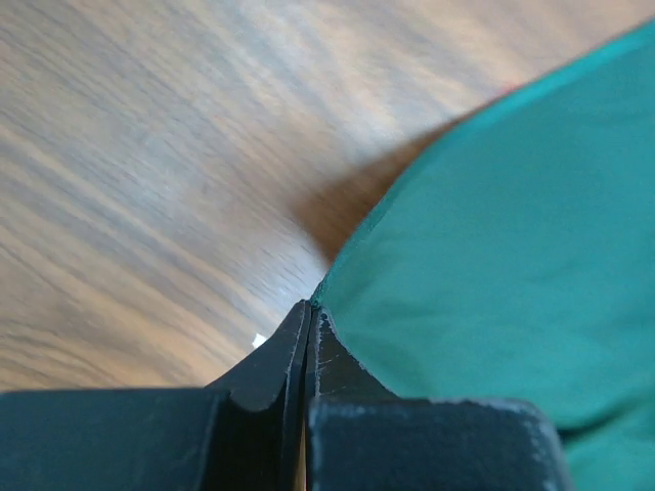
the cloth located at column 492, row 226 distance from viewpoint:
22.0 centimetres
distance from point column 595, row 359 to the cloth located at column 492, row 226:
12.5 centimetres
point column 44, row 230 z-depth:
19.7 centimetres
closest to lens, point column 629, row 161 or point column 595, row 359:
Point column 629, row 161
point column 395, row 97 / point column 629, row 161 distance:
13.7 centimetres
